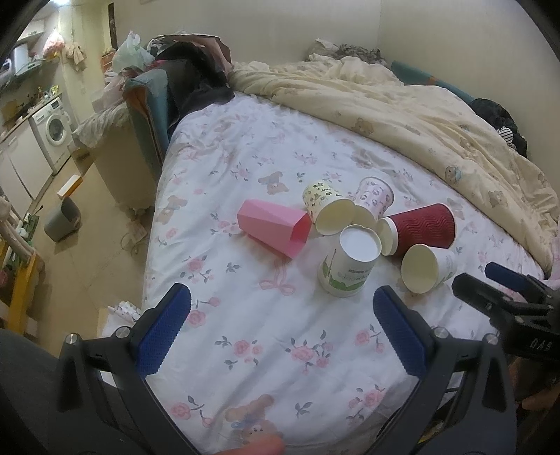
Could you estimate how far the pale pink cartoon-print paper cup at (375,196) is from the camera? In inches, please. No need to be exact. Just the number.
13

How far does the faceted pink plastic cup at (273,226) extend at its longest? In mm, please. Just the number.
106

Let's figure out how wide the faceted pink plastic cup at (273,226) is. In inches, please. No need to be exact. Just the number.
2

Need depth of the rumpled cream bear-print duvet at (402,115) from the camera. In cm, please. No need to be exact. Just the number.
56

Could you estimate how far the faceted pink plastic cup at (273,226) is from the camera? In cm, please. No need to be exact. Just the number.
28

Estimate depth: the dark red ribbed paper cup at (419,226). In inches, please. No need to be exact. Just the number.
11

